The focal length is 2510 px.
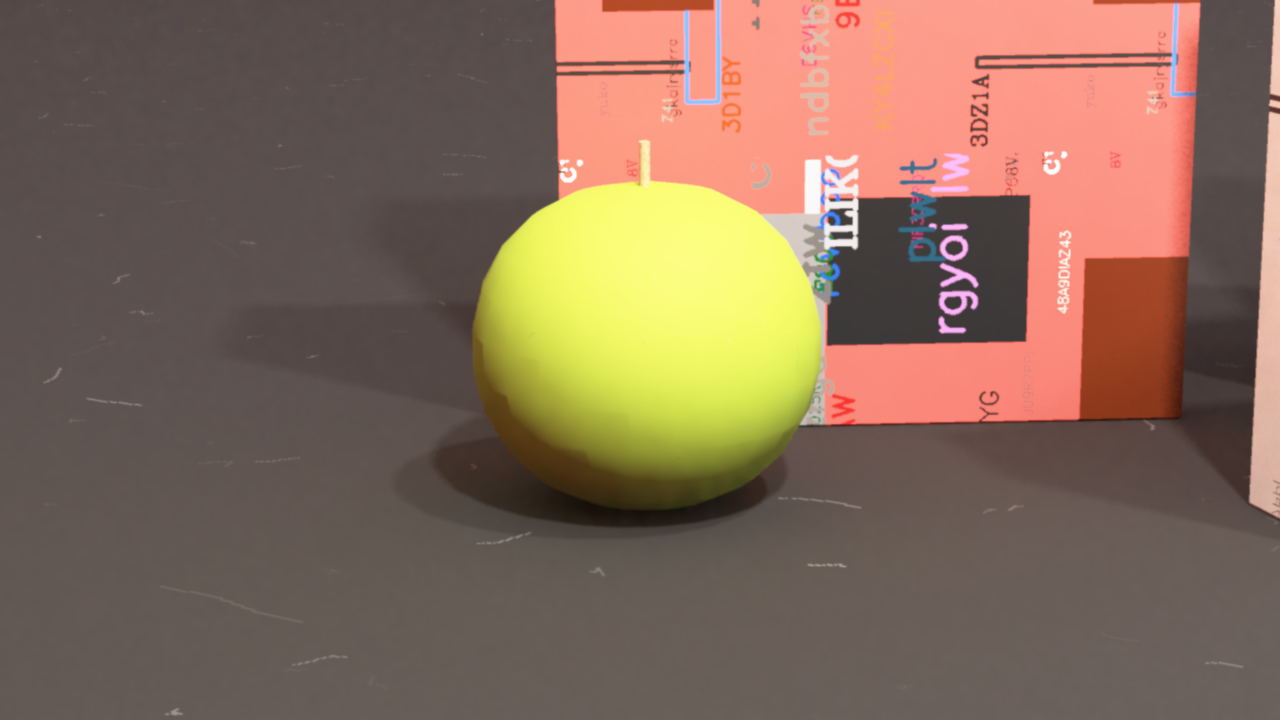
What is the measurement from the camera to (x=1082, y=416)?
25.45 inches

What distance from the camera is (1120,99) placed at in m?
0.627

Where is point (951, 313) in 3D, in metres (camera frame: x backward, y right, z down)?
(-0.639, 0.079, -0.012)

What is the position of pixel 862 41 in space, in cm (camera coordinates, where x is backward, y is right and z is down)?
(-62.1, 5.5, -7.9)

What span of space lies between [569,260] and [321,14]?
1.074 meters

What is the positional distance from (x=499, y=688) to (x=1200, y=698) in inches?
5.14

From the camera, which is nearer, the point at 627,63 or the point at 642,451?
the point at 642,451

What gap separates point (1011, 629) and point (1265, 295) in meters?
0.114

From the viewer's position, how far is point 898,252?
63.4 centimetres

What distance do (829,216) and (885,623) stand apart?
0.155 metres

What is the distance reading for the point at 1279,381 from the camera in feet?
1.838

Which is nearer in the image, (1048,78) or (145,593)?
(145,593)

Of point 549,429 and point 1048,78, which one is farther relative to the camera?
point 1048,78

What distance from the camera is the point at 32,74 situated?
1.324 metres

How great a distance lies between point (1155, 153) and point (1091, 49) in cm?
3.1

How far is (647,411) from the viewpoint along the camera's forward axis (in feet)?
1.775

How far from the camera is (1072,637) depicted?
49.5cm

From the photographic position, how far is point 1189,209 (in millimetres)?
634

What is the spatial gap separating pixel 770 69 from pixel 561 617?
17.4cm

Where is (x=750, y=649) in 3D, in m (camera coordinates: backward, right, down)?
(-0.491, 0.022, 0.057)

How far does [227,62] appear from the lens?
53.68 inches
